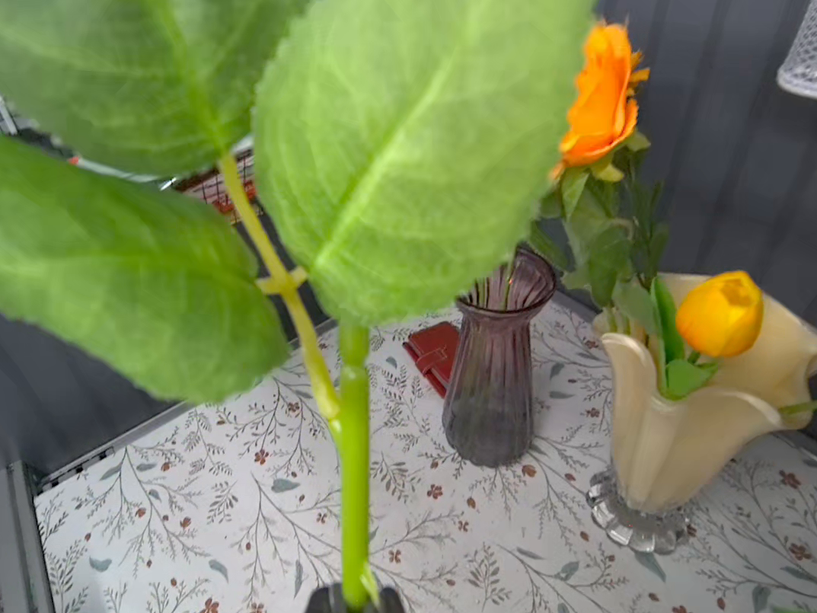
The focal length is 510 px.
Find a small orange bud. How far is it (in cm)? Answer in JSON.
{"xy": [720, 314], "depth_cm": 23.5}
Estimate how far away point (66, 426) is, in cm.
66.9
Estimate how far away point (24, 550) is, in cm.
55.9
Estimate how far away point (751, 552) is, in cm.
47.8
